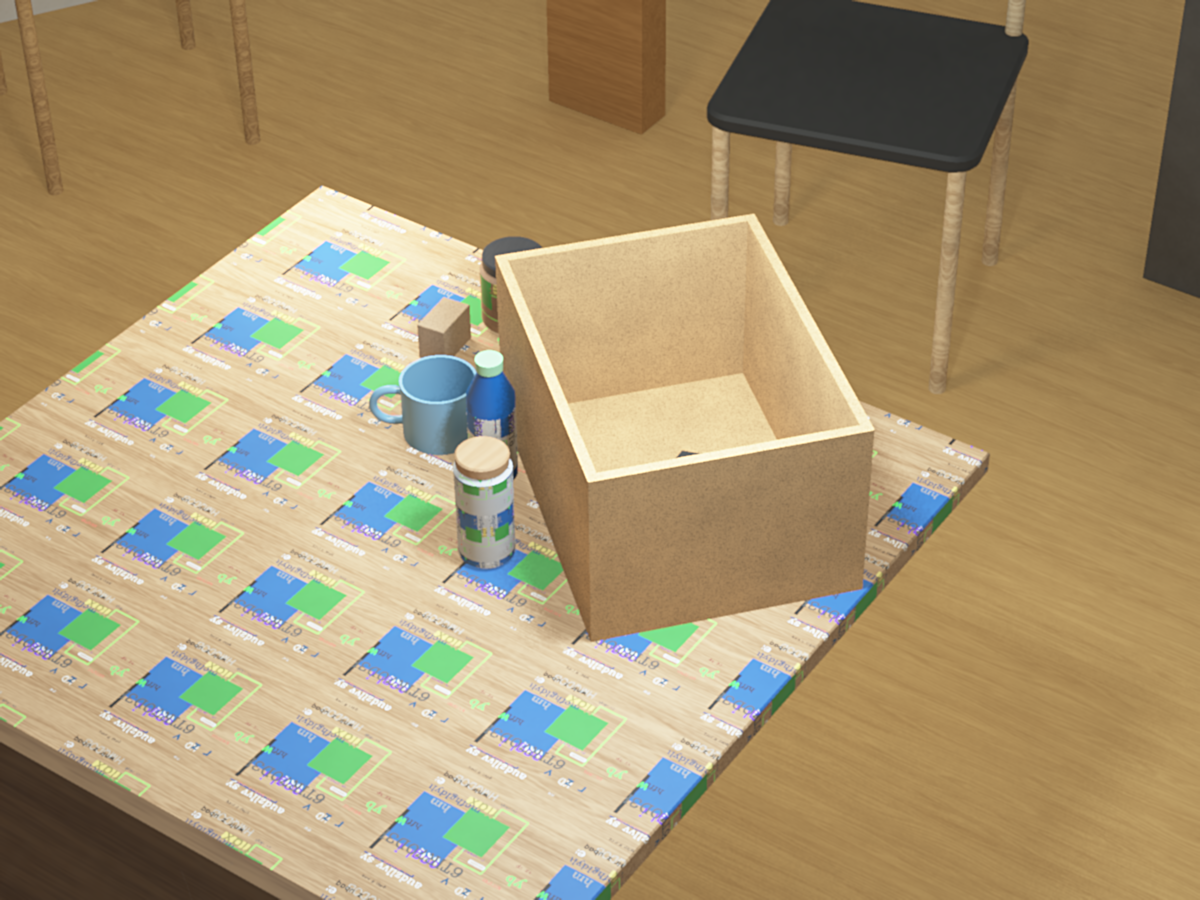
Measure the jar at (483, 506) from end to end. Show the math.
True size ≈ 14.8 cm
Edge pixels: (481, 436), (486, 568)
Apparent size = sqrt((486 - 481)^2 + (568 - 436)^2) = 132 px
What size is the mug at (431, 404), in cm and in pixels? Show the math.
True size ≈ 11.4 cm
Edge pixels: (370, 397), (465, 408)
Apparent size = sqrt((465 - 370)^2 + (408 - 397)^2) = 96 px
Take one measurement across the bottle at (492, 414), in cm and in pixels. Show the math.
True size ≈ 5.3 cm
Edge pixels: (467, 416), (515, 414)
Apparent size = sqrt((515 - 467)^2 + (416 - 414)^2) = 48 px
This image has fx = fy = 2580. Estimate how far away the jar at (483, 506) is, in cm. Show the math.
Distance from the camera = focal length * true size / apparent size = 2580 * 14.8 / 132 = 289.3 cm
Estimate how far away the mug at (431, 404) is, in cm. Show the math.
Distance from the camera = focal length * true size / apparent size = 2580 * 11.4 / 96 = 306.4 cm
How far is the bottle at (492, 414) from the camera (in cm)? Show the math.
Distance from the camera = focal length * true size / apparent size = 2580 * 5.3 / 48 = 284.9 cm
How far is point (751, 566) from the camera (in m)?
2.687
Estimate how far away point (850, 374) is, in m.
4.268
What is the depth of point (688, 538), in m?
2.638
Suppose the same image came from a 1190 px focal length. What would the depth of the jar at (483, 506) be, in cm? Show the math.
Distance from the camera = focal length * true size / apparent size = 1190 * 14.8 / 132 = 133.4 cm
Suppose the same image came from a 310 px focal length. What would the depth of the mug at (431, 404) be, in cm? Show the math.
Distance from the camera = focal length * true size / apparent size = 310 * 11.4 / 96 = 36.8 cm
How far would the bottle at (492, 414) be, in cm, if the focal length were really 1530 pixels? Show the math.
Distance from the camera = focal length * true size / apparent size = 1530 * 5.3 / 48 = 168.9 cm
